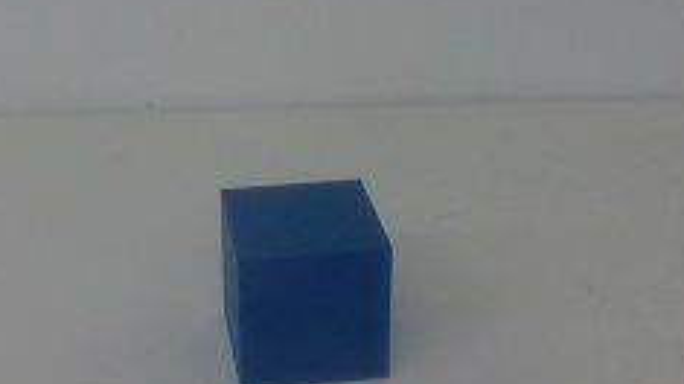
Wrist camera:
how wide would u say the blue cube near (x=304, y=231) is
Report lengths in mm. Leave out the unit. 55
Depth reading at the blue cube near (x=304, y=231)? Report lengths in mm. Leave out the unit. 451
